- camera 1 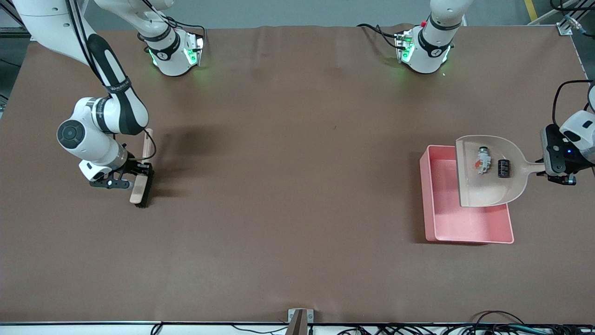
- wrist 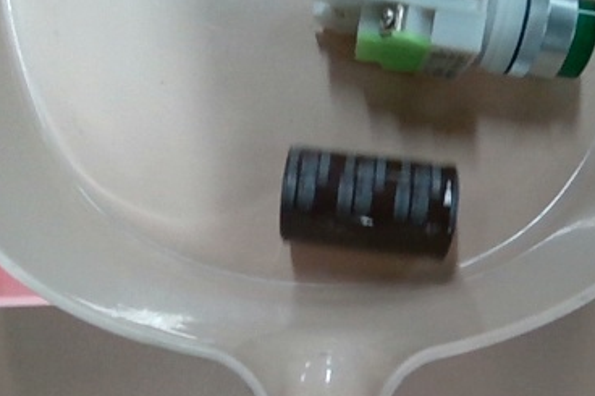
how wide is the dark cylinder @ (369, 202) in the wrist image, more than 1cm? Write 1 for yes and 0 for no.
1

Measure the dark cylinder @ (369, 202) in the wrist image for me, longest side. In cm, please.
4.7cm.

